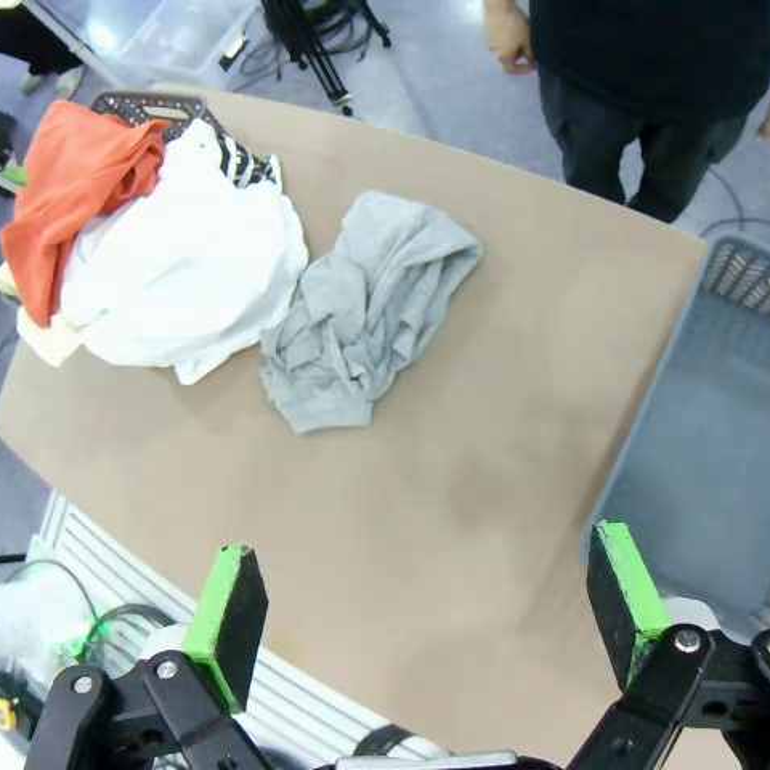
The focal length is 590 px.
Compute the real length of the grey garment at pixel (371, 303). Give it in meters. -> 0.26m, roughly.
